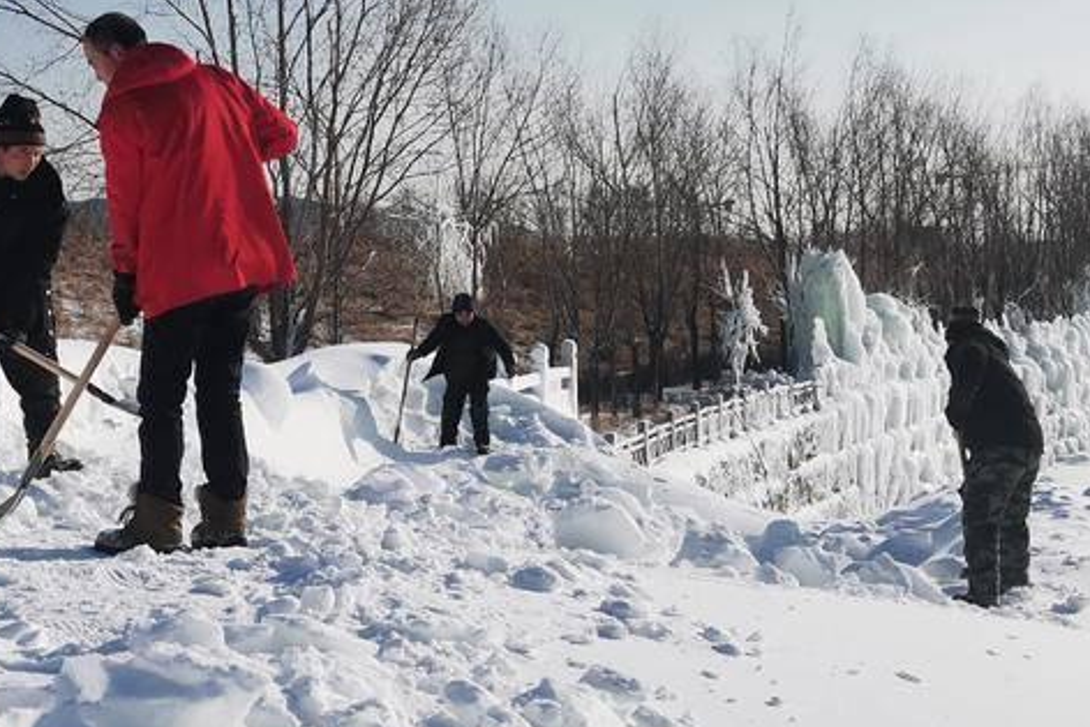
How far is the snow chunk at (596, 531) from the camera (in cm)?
509.8
